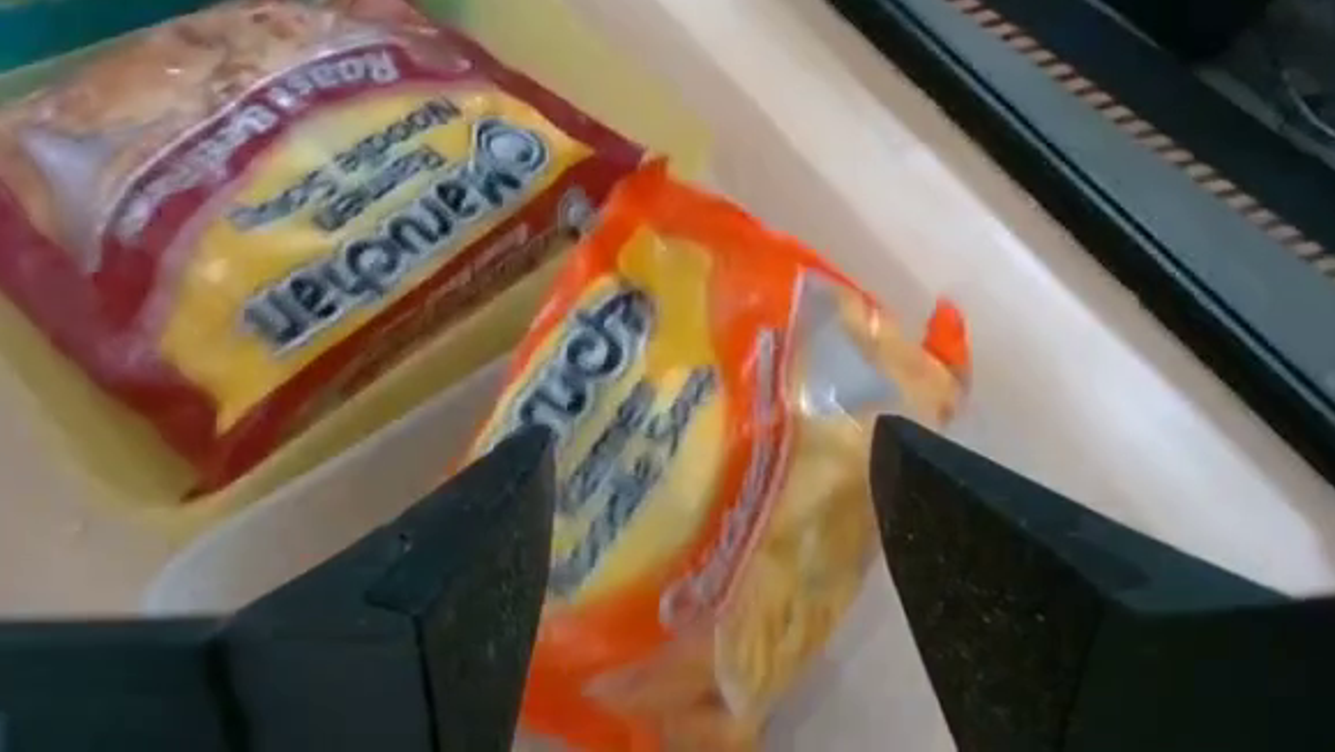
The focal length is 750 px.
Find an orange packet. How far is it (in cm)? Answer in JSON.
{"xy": [688, 441], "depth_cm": 17.8}
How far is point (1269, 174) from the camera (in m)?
2.126
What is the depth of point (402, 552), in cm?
6.7
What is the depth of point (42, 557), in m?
0.190
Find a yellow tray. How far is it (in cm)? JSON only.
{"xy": [63, 420], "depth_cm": 20.8}
